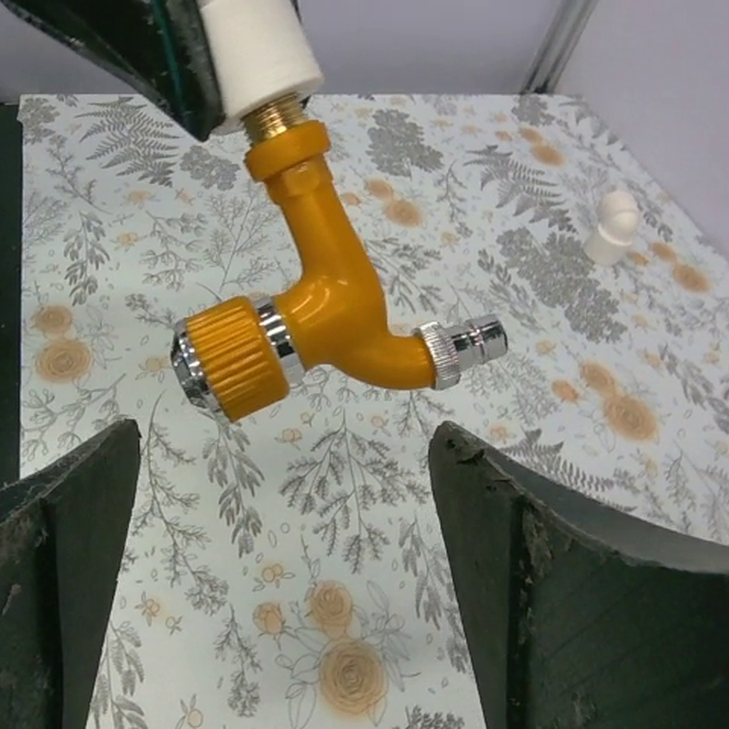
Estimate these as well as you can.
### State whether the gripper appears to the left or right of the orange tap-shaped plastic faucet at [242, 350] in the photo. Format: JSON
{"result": "right"}

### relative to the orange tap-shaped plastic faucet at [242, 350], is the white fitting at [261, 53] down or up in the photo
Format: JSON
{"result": "up"}

